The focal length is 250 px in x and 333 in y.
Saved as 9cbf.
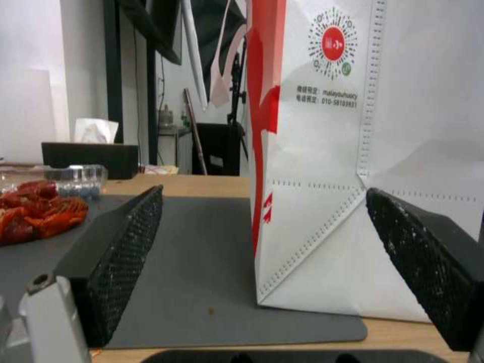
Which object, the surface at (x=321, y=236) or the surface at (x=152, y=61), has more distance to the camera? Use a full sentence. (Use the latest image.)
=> Between the surface at (x=152, y=61) and the surface at (x=321, y=236), the one that lies farther from the camera is the surface at (x=152, y=61).
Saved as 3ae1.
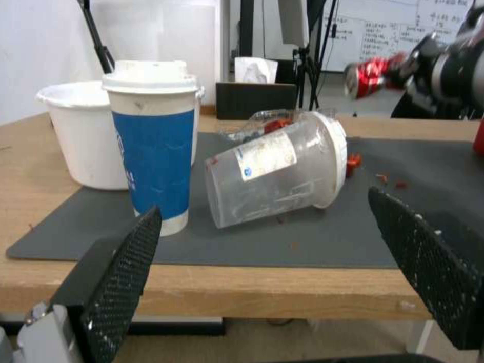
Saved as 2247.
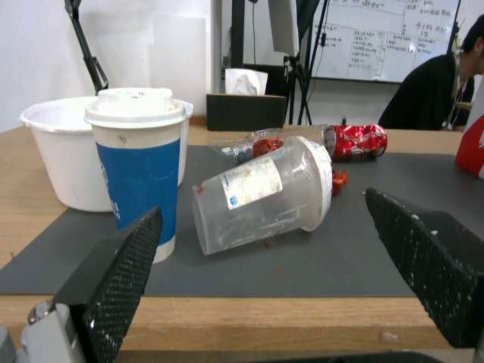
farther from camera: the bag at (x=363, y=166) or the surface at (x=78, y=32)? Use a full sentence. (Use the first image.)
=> Checking the bag at (x=363, y=166) against the surface at (x=78, y=32), the farther from the camera turns out to be the surface at (x=78, y=32).
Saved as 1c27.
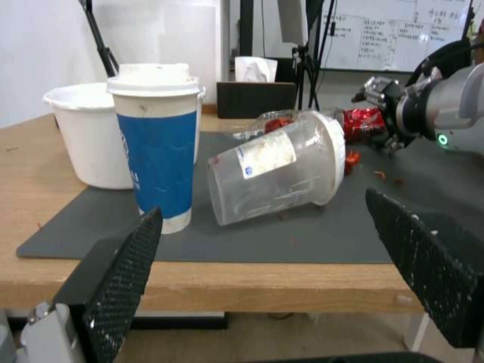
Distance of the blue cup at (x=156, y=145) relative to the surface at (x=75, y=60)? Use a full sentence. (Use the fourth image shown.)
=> Between the surface at (x=75, y=60) and the blue cup at (x=156, y=145), the distance is 72.2 centimeters.
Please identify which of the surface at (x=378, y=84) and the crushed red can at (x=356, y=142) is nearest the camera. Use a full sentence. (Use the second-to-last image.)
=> Between the crushed red can at (x=356, y=142) and the surface at (x=378, y=84), the nearer to the camera turns out to be the crushed red can at (x=356, y=142).
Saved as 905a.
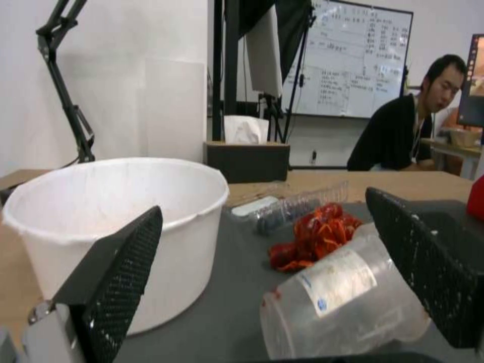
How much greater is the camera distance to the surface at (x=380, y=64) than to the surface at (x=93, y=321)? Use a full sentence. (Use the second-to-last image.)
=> The surface at (x=380, y=64) is more remote from the camera than the surface at (x=93, y=321) by 233.9 centimeters.
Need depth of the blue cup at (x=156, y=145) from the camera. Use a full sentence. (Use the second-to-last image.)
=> The distance between the camera and the blue cup at (x=156, y=145) comes out to 22.2 centimeters.
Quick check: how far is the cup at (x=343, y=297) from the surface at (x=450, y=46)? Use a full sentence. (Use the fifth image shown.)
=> A string stretched from the cup at (x=343, y=297) to the surface at (x=450, y=46) would measure 366.9 centimeters.
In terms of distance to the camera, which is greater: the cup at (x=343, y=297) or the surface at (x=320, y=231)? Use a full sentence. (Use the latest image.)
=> Given the cup at (x=343, y=297) and the surface at (x=320, y=231), the farther one from the lens is the surface at (x=320, y=231).
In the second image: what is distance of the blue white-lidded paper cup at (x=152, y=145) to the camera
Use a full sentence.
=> Measured from the camera, the blue white-lidded paper cup at (x=152, y=145) is 21.9 centimeters away.
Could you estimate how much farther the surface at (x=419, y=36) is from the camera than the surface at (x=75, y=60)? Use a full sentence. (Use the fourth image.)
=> The surface at (x=419, y=36) sits deeper in the scene than the surface at (x=75, y=60), by 159.1 centimeters.
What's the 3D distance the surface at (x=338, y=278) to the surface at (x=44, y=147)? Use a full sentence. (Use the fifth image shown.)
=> The estimated distance from the surface at (x=44, y=147) to the surface at (x=338, y=278) is 73.8 centimeters.
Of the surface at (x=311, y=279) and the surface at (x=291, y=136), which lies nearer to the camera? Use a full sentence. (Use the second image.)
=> Checking the surface at (x=311, y=279) against the surface at (x=291, y=136), the one with less depth is the surface at (x=311, y=279).
